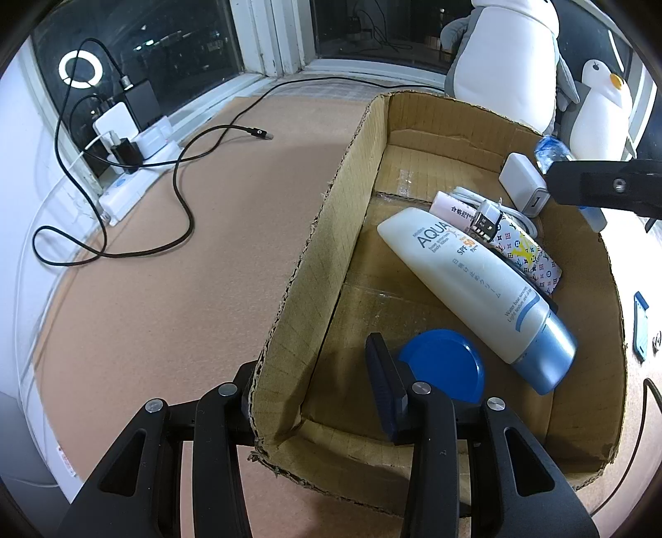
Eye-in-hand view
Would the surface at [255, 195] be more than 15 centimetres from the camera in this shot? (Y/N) Y
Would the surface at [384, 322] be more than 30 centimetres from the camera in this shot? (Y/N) N
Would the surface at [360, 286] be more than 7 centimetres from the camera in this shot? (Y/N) Y
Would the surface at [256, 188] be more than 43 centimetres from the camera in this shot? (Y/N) N
